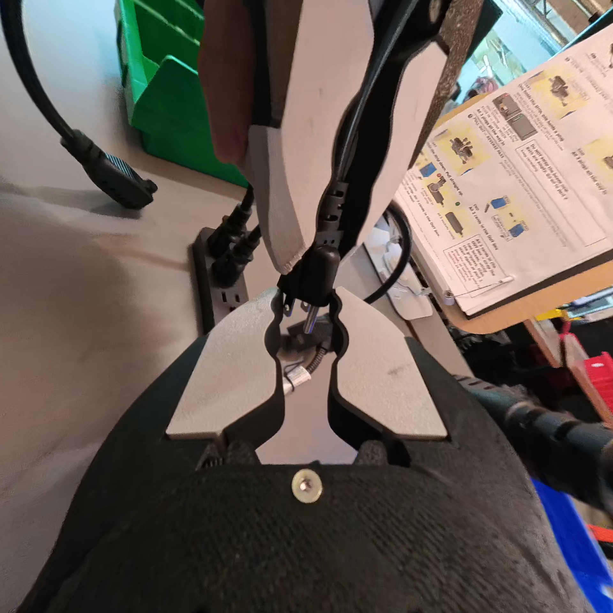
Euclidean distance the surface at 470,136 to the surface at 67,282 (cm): 54.4
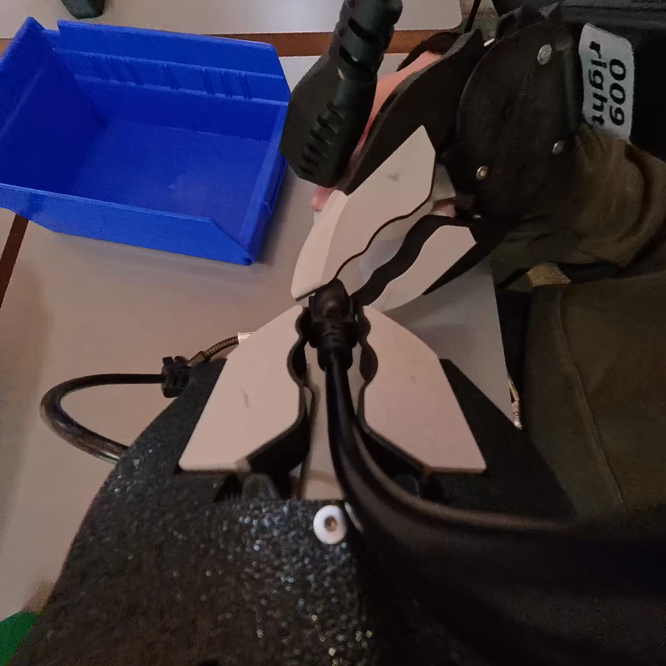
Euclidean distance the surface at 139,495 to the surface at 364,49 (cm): 14.9
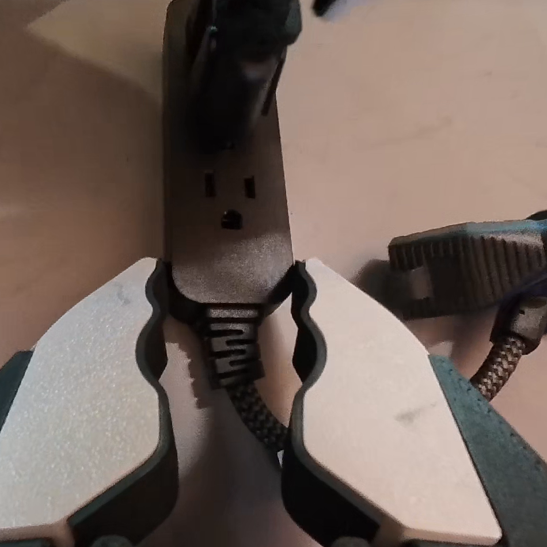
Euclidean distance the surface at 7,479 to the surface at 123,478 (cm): 1.7
